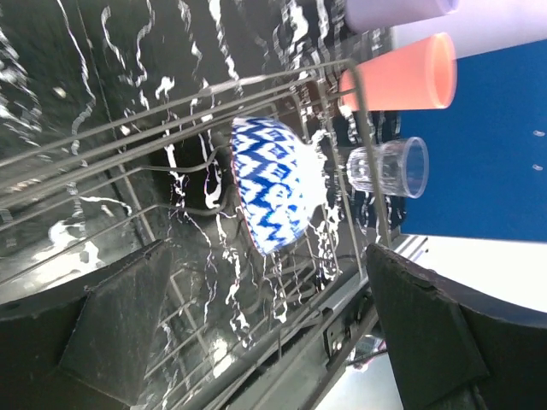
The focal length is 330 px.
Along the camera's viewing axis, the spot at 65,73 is 23.0 centimeters out.
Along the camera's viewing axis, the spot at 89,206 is 24.6 centimeters out.
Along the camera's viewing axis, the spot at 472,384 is 7.4 centimeters out.
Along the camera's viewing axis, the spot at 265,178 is 22.6 centimeters out.
